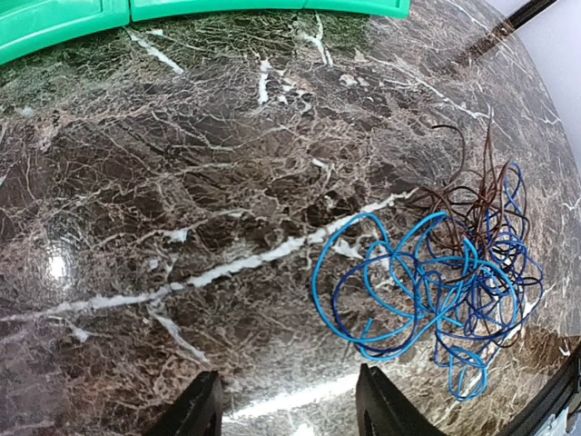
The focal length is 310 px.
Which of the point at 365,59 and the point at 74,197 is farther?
the point at 365,59

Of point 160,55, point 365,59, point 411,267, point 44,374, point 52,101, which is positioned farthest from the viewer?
point 365,59

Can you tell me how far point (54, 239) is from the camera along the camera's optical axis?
0.126 meters

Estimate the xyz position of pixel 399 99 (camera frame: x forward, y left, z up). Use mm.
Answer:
(237, -99, 101)

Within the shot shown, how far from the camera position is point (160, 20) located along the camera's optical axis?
175mm

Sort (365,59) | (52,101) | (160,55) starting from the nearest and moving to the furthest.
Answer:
1. (52,101)
2. (160,55)
3. (365,59)

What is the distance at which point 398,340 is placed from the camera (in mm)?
182

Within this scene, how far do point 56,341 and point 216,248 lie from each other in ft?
0.317

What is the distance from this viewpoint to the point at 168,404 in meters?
0.128

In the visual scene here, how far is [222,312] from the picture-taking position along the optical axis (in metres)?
0.149

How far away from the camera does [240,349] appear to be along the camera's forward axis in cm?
14.8

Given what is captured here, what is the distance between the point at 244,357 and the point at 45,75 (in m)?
0.203

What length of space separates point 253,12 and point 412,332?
0.258m

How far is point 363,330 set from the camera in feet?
0.573

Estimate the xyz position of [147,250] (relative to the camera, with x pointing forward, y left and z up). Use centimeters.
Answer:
(14.3, 6.7, -1.5)

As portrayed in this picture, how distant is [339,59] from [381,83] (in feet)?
0.134

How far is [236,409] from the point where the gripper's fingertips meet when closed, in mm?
69

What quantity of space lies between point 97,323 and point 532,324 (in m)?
0.386

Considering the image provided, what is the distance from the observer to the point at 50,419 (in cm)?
10.2

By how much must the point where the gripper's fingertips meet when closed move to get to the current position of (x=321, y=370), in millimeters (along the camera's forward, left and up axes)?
(68, -19, -30)

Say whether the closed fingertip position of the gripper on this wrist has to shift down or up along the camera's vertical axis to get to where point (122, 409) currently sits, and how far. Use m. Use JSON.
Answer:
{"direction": "down", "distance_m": 0.039}

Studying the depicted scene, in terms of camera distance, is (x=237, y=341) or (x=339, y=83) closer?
(x=237, y=341)

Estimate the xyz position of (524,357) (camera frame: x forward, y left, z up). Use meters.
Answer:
(0.234, -0.251, -0.143)

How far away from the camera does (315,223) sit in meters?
0.180

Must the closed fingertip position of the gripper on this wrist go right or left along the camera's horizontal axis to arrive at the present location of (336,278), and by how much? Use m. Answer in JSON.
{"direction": "right", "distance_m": 0.028}

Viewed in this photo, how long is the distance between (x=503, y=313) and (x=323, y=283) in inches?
7.78

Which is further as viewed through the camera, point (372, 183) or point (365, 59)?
point (365, 59)
